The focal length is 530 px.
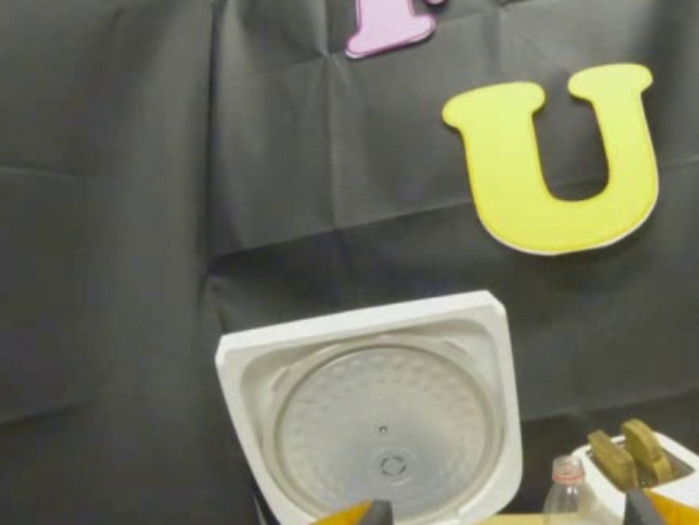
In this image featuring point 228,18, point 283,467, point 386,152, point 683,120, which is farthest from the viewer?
point 228,18

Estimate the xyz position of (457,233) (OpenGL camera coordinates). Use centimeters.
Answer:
(18.1, 5.6, -85.2)

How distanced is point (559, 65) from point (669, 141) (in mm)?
249

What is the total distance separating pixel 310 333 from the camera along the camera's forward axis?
1.397ft

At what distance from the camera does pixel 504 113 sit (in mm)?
817

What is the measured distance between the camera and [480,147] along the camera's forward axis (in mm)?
832

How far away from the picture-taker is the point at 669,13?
27.33 inches

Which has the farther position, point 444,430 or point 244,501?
point 244,501

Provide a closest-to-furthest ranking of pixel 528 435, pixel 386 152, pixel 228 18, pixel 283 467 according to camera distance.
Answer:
pixel 283 467, pixel 528 435, pixel 386 152, pixel 228 18

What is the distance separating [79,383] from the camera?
75.3 cm

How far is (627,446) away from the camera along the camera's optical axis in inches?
21.64

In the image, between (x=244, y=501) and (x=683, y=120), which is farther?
(x=244, y=501)

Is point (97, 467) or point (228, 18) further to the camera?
point (228, 18)

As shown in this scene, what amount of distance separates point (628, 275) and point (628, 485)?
0.393m

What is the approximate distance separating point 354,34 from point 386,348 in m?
0.841

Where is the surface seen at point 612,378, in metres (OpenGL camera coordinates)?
(0.413, -0.217, -0.727)

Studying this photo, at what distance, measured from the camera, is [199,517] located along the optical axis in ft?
2.726

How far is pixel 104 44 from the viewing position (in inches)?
34.93

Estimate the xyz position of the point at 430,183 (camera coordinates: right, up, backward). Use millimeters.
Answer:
(136, 156, -878)

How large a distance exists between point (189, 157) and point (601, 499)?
101.4 cm

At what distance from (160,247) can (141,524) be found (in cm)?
56.6

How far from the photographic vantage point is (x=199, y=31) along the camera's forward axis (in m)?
1.122

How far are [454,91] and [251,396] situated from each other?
70.7 cm
